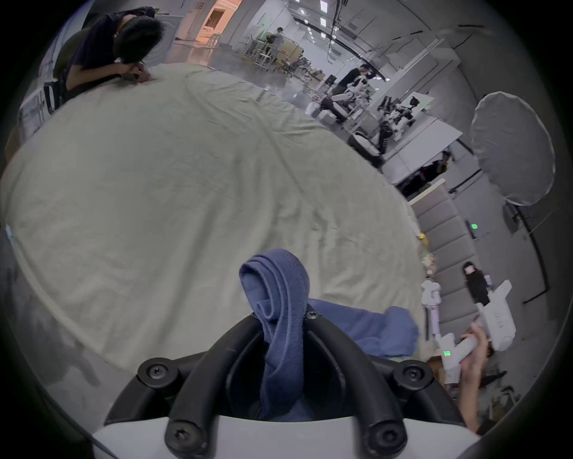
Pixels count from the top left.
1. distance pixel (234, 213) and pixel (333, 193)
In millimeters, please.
338
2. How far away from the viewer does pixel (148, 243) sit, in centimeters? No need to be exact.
19
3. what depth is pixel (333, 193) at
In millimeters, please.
515
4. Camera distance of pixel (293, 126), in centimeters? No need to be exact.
63
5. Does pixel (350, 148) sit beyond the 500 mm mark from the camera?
Yes
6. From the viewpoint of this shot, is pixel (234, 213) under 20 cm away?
No
